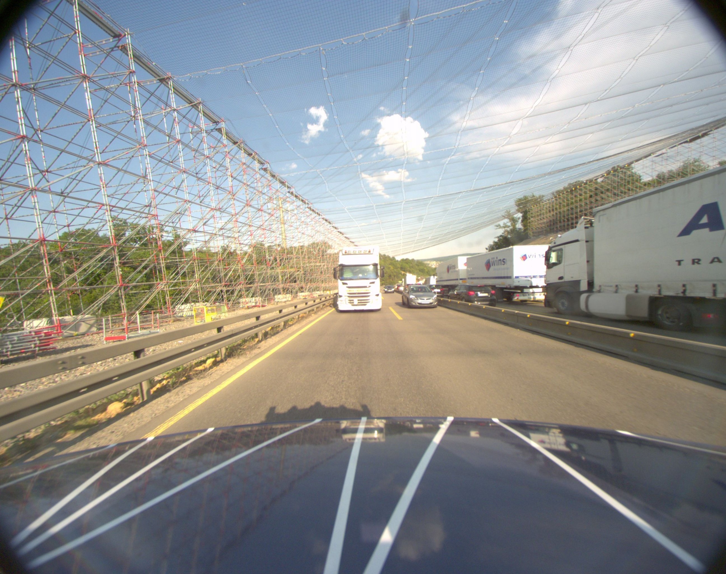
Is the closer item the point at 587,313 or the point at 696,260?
the point at 696,260

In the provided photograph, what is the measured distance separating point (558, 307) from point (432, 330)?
6502 mm

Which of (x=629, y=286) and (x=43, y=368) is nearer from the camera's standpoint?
(x=43, y=368)

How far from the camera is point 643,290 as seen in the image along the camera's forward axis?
762 centimetres

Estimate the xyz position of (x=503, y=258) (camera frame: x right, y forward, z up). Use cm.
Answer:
(899, 1651, 203)

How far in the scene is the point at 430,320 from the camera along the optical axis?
1122 centimetres

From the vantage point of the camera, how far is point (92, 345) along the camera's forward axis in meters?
9.59

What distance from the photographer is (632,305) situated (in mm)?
8025

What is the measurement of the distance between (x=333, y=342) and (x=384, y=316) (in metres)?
5.91

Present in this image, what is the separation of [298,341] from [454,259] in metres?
21.4

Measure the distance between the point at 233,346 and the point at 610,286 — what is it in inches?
463

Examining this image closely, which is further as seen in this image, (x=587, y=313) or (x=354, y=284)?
(x=354, y=284)

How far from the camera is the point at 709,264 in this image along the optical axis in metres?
6.15

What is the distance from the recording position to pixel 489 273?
60.5ft

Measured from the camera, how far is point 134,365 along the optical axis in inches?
138

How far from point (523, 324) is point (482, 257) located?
40.8 ft

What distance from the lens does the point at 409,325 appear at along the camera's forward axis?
10.1m

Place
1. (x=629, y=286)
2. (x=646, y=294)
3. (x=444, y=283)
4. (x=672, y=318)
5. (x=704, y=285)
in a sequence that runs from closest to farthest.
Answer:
1. (x=704, y=285)
2. (x=672, y=318)
3. (x=646, y=294)
4. (x=629, y=286)
5. (x=444, y=283)

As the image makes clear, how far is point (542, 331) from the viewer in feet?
23.7

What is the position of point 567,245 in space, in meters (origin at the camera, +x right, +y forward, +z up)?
(8.45, 10.59, 1.85)

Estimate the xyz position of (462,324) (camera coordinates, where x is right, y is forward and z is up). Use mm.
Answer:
(3885, 10050, -1357)

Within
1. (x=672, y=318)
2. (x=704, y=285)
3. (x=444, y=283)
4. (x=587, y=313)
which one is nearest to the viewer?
(x=704, y=285)

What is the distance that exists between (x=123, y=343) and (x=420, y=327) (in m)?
10.7
